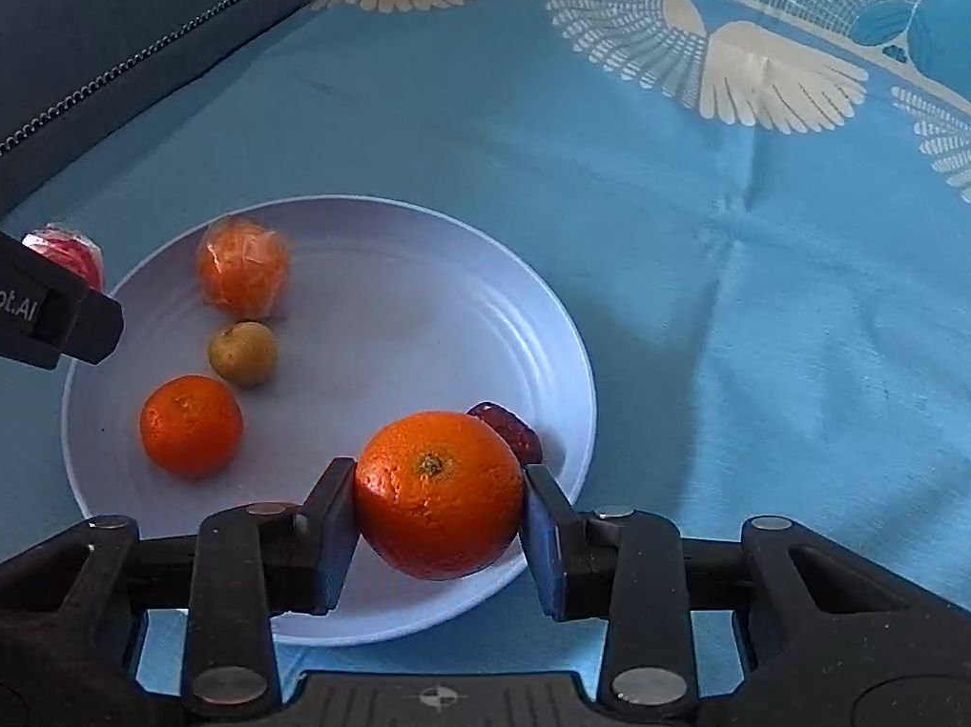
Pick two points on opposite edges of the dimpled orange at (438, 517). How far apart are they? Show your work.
True size ≈ 3.2 cm
Edge pixels: (438, 412), (438, 578)
Size in the image = 578 − 412 = 166 px
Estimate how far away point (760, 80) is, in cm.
45.8
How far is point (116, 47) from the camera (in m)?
0.365
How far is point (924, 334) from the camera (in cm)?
31.5
